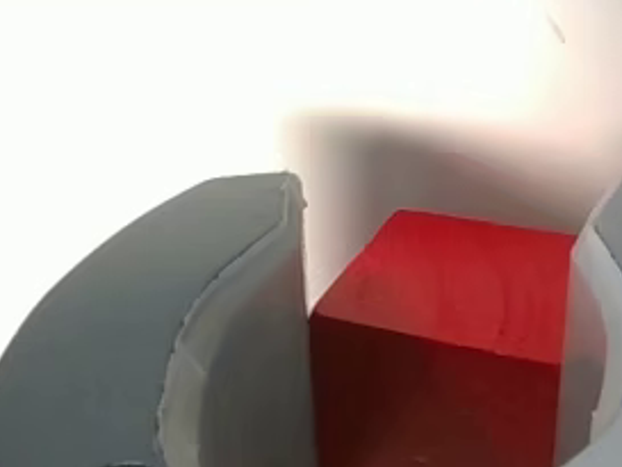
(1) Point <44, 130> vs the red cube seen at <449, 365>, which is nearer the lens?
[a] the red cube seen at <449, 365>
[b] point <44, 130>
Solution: [a]
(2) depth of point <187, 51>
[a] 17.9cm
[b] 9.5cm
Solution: [a]
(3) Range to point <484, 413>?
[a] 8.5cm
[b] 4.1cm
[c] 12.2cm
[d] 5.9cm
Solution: [c]
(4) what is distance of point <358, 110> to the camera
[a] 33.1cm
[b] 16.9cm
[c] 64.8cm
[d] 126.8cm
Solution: [b]
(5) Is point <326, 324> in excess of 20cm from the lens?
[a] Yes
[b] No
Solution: [b]
